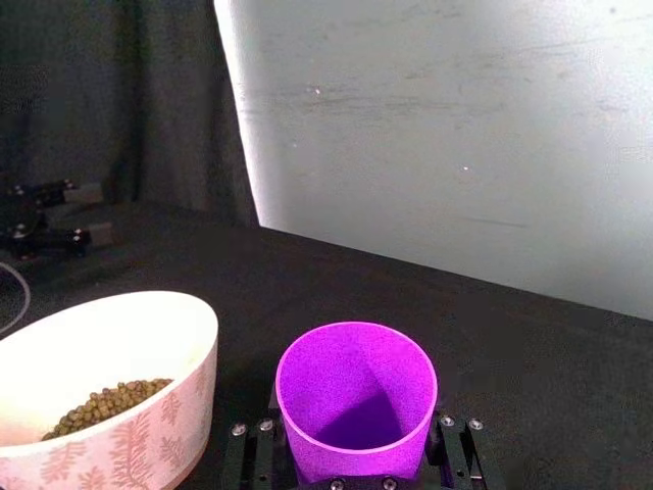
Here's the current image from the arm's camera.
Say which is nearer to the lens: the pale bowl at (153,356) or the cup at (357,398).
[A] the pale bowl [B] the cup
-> [B]
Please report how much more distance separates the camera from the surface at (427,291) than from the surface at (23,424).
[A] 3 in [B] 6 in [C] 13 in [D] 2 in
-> [B]
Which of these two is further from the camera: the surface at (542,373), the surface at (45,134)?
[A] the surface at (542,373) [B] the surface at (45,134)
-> [B]
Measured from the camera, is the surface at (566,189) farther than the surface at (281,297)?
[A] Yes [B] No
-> [A]
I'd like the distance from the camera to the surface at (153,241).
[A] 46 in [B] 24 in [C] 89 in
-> [B]
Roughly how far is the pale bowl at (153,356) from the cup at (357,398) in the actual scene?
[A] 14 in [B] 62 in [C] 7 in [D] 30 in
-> [C]
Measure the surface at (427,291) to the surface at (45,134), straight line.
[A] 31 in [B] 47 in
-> [A]
